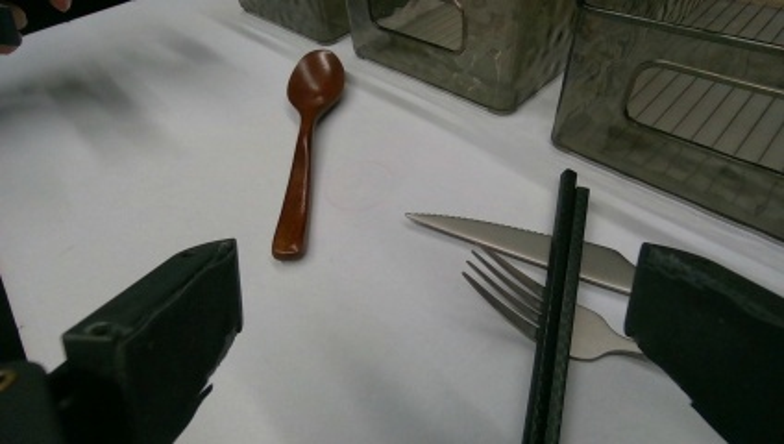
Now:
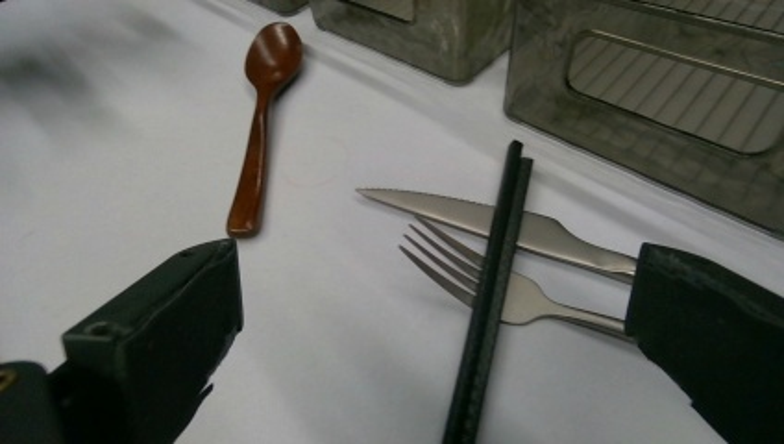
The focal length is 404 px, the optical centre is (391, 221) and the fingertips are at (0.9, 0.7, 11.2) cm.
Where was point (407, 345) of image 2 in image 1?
[468, 378]
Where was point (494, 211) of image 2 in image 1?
[552, 241]
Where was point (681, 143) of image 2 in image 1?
[743, 173]
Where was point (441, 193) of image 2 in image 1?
[493, 220]
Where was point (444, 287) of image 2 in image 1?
[507, 318]
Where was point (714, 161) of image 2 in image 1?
[780, 193]
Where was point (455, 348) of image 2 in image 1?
[520, 384]
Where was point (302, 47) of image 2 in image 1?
[344, 74]
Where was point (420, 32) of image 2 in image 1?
[466, 62]
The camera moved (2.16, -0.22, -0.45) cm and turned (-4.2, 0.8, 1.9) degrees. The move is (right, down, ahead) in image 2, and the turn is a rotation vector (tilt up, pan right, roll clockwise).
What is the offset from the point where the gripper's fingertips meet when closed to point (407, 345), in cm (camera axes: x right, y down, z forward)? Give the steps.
Same point in image 1: (468, 378)
Lens distortion: small
Corrected for the turn = (468, 378) rotated by (4.2, -0.8, -1.9) degrees = (465, 342)
Parallax in x = 465 - 407 = 58 px
Pixels from centre = 465 - 391 = 74 px
Depth = (focal length * move right - pixels from centre * move ahead) / parallax = (404 * 2.16 - 74 * (-0.45)) / 58 = (872.64 - (-33.3)) / 58 = 905.94 / 58 = 15.6 cm
Right of the camera = (x - centre x) * depth / focal length = (407 - 391) * 15.6 / 404 = 0.6 cm
Down from the camera = (y - centre y) * depth / focal length = (345 - 221) * 15.6 / 404 = 4.8 cm
From the fingertips = (right, down, depth) - fingertips = (0.6, 4.8, 15.6) - (0.9, 0.7, 11.2) = (-0.3, 4.1, 4.4) cm
Would closing now pinch that exact spot? no
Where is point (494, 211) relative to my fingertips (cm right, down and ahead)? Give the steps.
Same point in image 1: (552, 241)
Lens distortion: small
Corrected for the turn = (552, 241) rotated by (4.2, -0.8, -1.9) degrees = (546, 206)
Parallax in x = 546 - 494 = 52 px
Pixels from centre = 546 - 391 = 155 px
Depth = (focal length * move right - pixels from centre * move ahead) / parallax = (404 * 2.16 - 155 * (-0.45)) / 52 = (872.64 - (-69.75)) / 52 = 942.39 / 52 = 18.1 cm
Right of the camera = (x - centre x) * depth / focal length = (494 - 391) * 18.1 / 404 = 4.6 cm
Down from the camera = (y - centre y) * depth / focal length = (211 - 221) * 18.1 / 404 = -0.4 cm
From the fingertips = (right, down, depth) - fingertips = (4.6, -0.4, 18.1) - (0.9, 0.7, 11.2) = (3.7, -1.1, 6.9) cm
Would closing now pinch that exact spot? no
